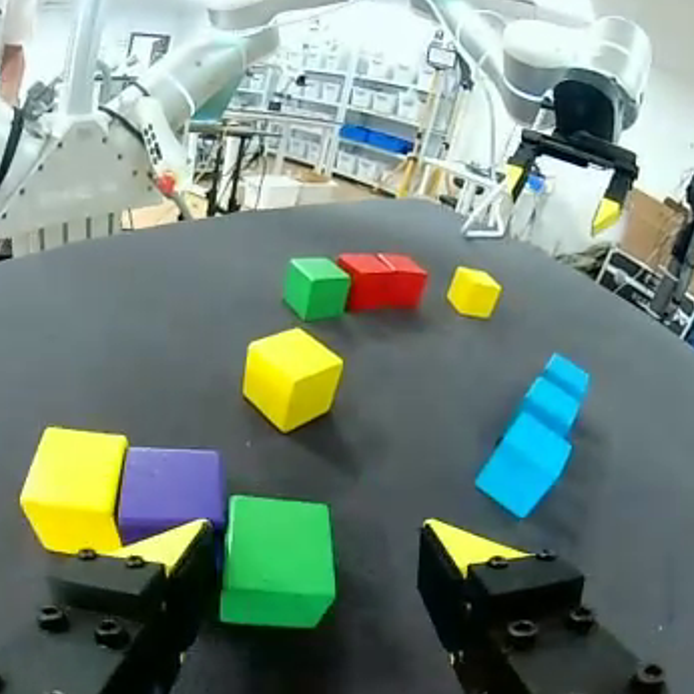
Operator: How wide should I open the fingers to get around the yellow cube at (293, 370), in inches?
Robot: around 1.8in
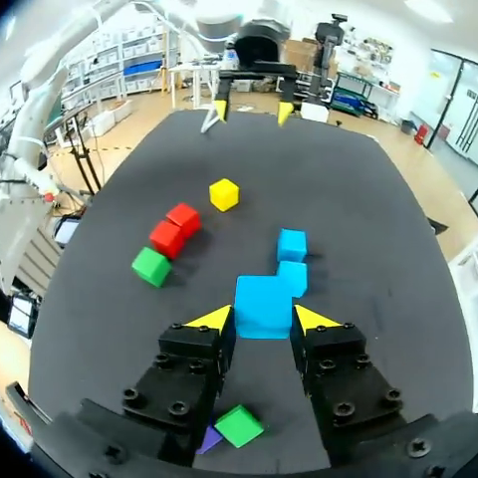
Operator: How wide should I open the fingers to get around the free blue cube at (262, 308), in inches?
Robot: around 1.1in
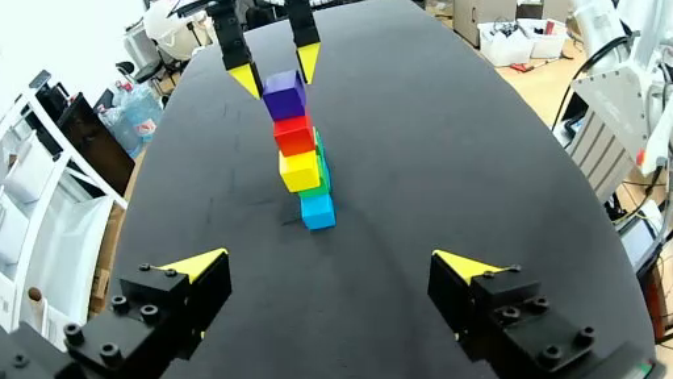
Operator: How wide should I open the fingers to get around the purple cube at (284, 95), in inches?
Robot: around 1.4in
